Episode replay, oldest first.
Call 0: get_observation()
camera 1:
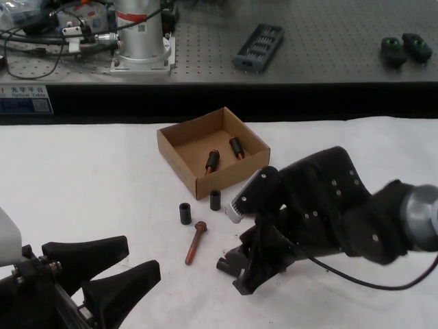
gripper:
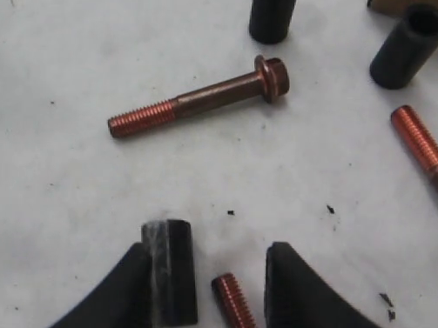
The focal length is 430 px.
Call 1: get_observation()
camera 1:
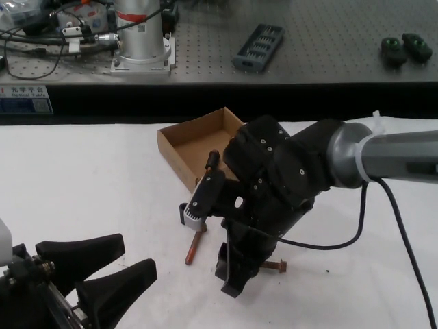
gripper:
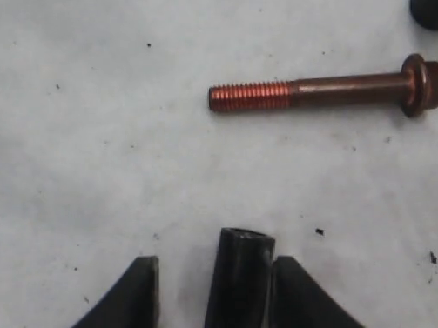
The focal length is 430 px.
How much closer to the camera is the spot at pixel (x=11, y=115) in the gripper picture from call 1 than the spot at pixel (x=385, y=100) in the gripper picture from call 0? 3.6 cm
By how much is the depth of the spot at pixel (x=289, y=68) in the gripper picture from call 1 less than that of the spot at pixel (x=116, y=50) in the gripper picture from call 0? 4.1 cm
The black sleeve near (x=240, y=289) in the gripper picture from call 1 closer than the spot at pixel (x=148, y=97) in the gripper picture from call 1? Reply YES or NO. YES
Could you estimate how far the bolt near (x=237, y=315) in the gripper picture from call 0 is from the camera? About 14.3 cm
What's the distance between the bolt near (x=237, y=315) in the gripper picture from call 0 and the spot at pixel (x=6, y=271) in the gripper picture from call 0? About 8.3 cm
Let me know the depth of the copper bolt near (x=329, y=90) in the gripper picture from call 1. About 13.1 cm
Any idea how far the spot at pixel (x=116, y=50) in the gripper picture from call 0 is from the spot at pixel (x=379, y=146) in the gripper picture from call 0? About 11.6 cm
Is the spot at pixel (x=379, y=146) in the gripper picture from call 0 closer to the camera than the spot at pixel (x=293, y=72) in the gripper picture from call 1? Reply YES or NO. NO
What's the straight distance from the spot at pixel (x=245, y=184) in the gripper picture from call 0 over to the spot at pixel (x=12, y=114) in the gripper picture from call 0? About 9.7 cm
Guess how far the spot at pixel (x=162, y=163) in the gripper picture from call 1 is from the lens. About 14.0 cm
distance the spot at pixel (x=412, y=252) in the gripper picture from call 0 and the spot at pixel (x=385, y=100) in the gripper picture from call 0 About 6.2 cm
